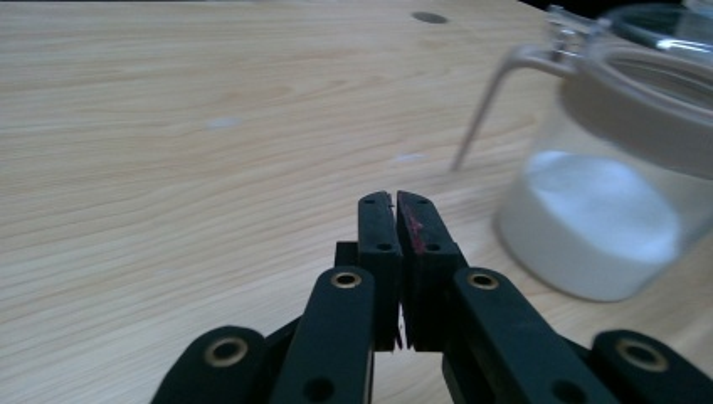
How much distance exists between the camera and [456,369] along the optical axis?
2.81 inches

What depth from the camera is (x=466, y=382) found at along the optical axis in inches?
2.64

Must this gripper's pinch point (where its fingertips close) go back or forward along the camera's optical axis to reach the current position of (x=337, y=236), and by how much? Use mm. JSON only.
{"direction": "forward", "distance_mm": 70}

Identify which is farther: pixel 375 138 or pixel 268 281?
pixel 375 138

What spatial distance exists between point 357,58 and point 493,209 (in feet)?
0.72

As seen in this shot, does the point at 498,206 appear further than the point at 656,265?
Yes

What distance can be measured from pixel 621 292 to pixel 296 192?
0.17 metres

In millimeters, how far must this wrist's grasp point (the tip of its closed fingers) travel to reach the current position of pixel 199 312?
87

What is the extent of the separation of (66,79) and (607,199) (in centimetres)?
34.4

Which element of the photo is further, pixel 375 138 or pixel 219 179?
pixel 375 138

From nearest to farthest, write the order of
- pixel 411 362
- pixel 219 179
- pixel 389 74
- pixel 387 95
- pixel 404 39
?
pixel 411 362 → pixel 219 179 → pixel 387 95 → pixel 389 74 → pixel 404 39

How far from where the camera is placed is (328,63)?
340mm

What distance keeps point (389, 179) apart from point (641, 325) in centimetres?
14.3

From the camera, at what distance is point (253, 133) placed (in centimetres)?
24.0

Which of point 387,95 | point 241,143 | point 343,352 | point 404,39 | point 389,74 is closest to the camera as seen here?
point 343,352

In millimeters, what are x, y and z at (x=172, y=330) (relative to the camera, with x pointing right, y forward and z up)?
(-71, 139, -49)

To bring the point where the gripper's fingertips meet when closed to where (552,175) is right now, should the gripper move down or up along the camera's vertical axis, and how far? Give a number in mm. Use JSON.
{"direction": "up", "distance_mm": 19}

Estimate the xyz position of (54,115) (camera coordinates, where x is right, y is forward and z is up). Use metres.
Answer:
(-0.192, 0.229, 0.055)

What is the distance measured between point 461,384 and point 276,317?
0.316 ft

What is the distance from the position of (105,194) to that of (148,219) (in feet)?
0.10

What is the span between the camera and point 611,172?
0.14 meters

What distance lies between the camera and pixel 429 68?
36.0 cm

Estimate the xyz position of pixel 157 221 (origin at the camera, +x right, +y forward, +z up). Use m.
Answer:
(-0.097, 0.177, -0.009)

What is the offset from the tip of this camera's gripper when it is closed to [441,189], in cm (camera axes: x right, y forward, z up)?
(4.1, 10.8, 1.5)

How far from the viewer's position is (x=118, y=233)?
0.17 metres

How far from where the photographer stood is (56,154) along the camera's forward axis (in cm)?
20.4

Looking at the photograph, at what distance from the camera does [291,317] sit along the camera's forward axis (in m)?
0.15
